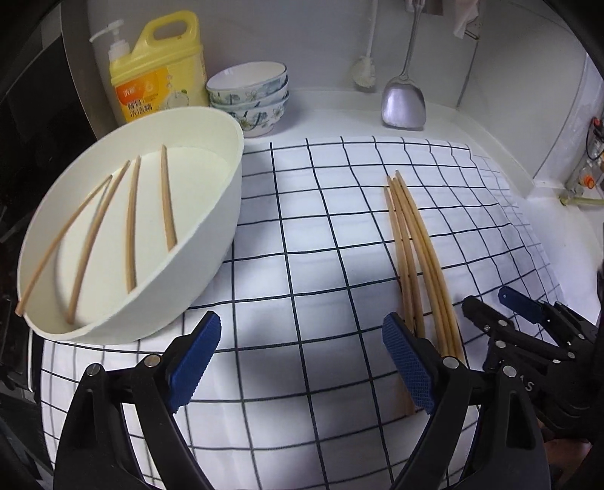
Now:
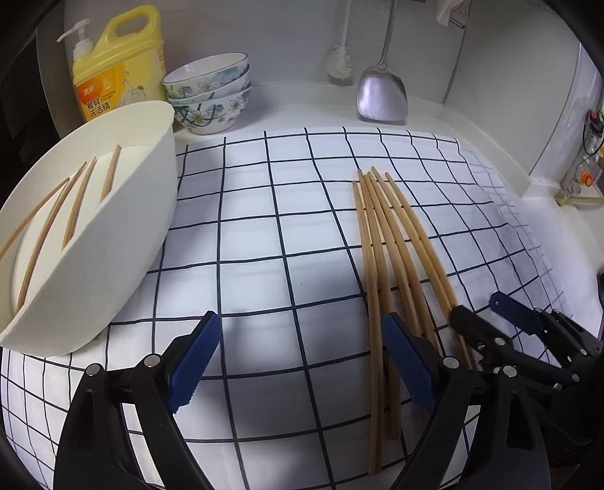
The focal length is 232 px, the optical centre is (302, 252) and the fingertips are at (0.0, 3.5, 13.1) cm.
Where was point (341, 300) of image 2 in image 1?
[380, 283]
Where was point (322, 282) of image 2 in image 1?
[366, 269]
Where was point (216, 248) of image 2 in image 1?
[281, 242]
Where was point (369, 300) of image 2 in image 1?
[402, 282]
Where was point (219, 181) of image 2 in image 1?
[272, 183]
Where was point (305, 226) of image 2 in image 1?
[349, 224]
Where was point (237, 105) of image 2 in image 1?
[278, 113]
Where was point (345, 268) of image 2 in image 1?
[383, 258]
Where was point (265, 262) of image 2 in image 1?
[321, 253]
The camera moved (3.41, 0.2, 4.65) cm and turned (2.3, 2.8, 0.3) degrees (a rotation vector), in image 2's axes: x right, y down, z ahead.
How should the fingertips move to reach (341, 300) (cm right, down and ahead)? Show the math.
In image 1: (380, 283)
Lens distortion: too large to triangulate
Depth by eye ~ 14.8 cm
Right of the camera ~ 2.6 cm
Down from the camera ~ 3.2 cm
From the fingertips = (right, down, depth) - fingertips = (2.6, 3.2, 14.8) - (0.0, 3.5, 13.1) = (2.6, -0.3, 1.7) cm
Between the fingers? no
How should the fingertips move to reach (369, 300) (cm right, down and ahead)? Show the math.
In image 1: (402, 282)
Lens distortion: too large to triangulate
Depth by eye ~ 14.6 cm
Right of the camera ~ 4.4 cm
Down from the camera ~ 3.2 cm
From the fingertips = (right, down, depth) - fingertips = (4.4, 3.2, 14.6) - (0.0, 3.5, 13.1) = (4.4, -0.3, 1.5) cm
Between the fingers? no
